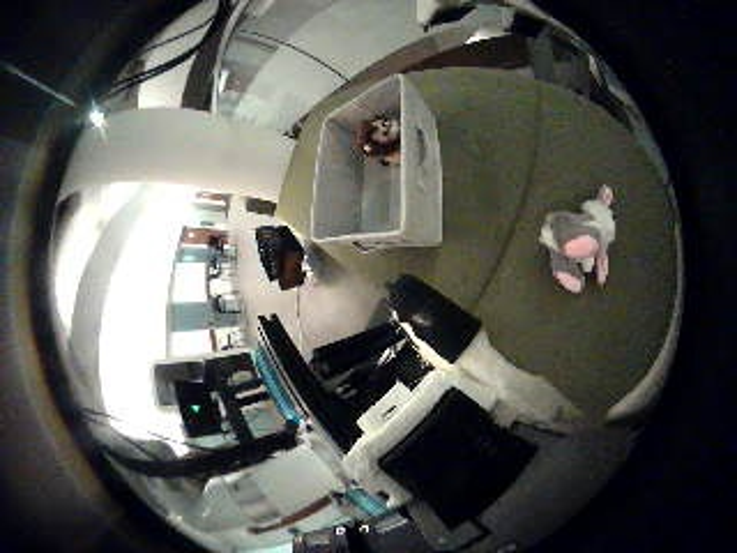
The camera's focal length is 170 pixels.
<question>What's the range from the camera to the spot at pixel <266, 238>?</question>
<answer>~1104 mm</answer>
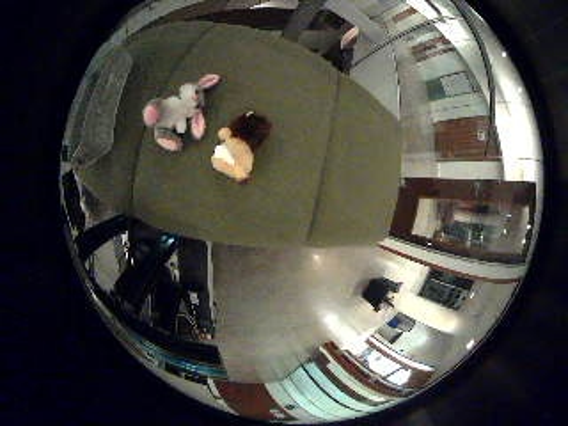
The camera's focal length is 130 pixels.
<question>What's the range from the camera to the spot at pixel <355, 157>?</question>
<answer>~491 mm</answer>
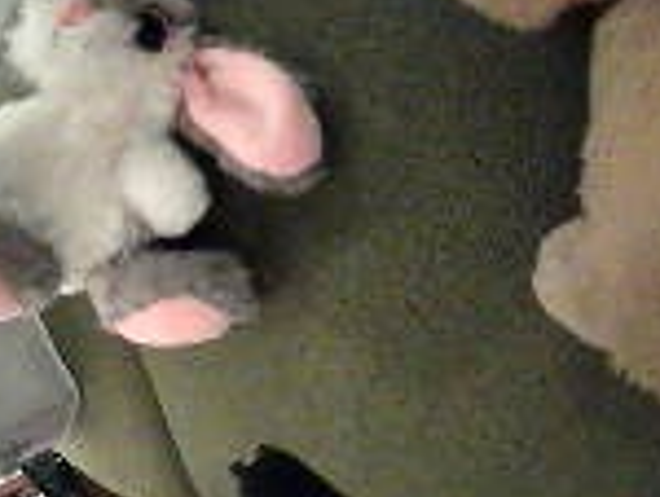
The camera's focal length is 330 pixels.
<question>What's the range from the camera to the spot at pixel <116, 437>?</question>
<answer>~252 mm</answer>
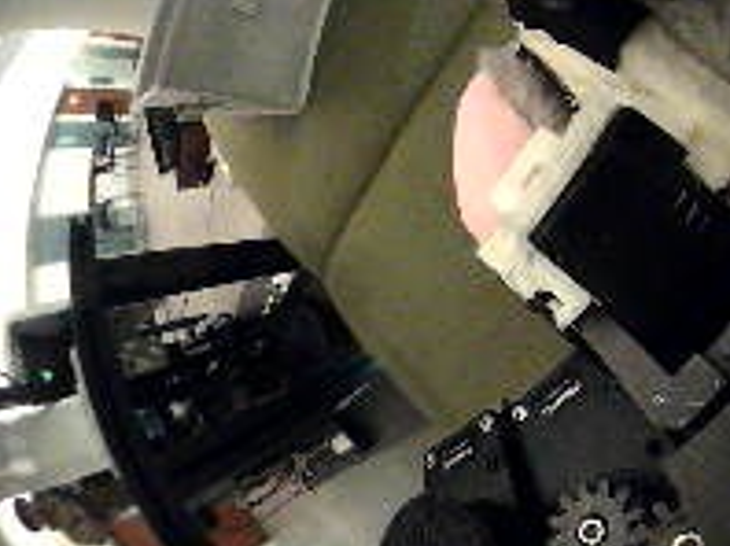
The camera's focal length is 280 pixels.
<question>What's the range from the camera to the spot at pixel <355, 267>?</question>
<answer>~305 mm</answer>
